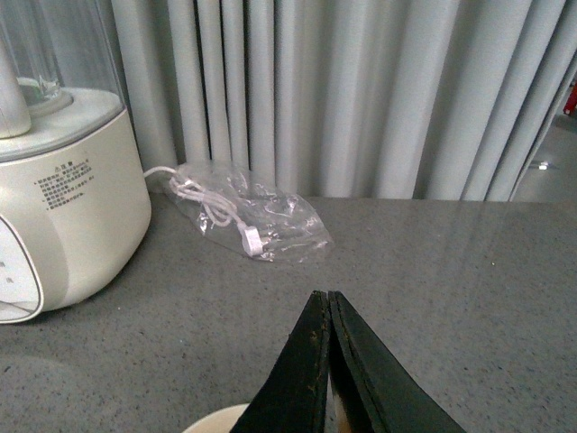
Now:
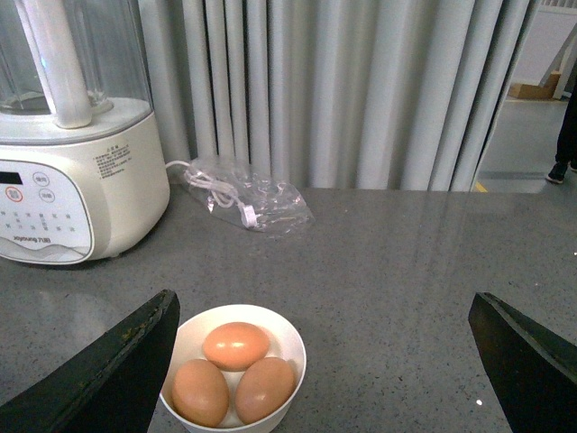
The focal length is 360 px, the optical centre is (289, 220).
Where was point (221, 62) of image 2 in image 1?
[214, 43]
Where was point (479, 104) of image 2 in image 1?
[531, 98]
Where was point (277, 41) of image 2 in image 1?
[287, 16]
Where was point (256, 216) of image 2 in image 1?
[262, 243]
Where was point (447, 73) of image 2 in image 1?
[499, 60]
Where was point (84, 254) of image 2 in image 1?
[31, 311]
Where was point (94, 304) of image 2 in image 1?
[44, 382]
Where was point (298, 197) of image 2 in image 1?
[314, 216]
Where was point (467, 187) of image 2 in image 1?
[507, 194]
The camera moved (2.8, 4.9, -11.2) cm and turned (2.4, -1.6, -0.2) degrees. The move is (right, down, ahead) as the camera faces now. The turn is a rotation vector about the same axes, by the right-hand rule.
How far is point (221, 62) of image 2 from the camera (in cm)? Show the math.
In image 1: (214, 43)
Lens distortion: small
With the camera's turn undone = (214, 43) rotated by (-2.4, 1.6, 0.2) degrees = (226, 62)
Shift in x = 226 - 221 = 5 px, too small to triangulate
Depth by eye ~ 55.2 cm
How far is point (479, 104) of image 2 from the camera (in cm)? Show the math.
In image 1: (531, 98)
Lens distortion: small
With the camera's turn undone = (531, 98) rotated by (-2.4, 1.6, 0.2) degrees = (543, 113)
Shift in x = 543 - 479 = 64 px
Pixels from centre = 543 - 289 = 254 px
Depth = (focal length * move right - pixels from centre * move ahead) / shift = (360 * 2.8 - 254 * (-11.2)) / 64 = (1008 - (-2844.8)) / 64 = 3852.8 / 64 = 60.2 cm
